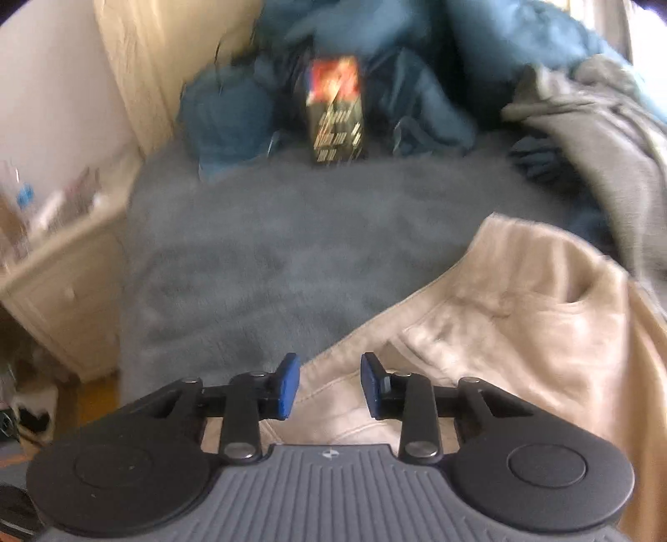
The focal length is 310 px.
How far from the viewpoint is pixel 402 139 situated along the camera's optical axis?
36.2cm

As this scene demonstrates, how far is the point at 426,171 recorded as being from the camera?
1.081 ft

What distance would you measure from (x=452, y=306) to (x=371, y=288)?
59 millimetres

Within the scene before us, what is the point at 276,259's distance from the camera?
0.252 m

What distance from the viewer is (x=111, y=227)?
1.555 ft

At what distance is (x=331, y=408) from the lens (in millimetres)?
163

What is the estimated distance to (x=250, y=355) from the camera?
19.0 cm

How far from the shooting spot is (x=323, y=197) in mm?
311

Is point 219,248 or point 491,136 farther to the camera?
point 491,136

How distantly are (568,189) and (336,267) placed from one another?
0.270m

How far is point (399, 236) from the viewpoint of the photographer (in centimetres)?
25.9

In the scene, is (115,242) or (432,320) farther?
(115,242)

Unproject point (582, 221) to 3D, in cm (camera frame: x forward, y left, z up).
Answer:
(22.6, -24.7, 6.5)

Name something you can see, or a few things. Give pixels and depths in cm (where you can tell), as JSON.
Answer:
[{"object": "beige trousers", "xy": [500, 317], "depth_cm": 17.6}, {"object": "fuzzy blanket", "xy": [291, 234], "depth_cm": 27.4}, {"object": "cream cabinet", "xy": [62, 284]}, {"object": "glossy boxy pack", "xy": [336, 113], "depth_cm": 34.5}]

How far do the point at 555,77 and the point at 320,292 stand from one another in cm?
44.3

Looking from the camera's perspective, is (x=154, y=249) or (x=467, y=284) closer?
(x=467, y=284)

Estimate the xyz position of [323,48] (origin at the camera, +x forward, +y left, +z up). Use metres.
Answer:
(0.310, 0.011, 0.305)

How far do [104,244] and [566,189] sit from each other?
74.2cm
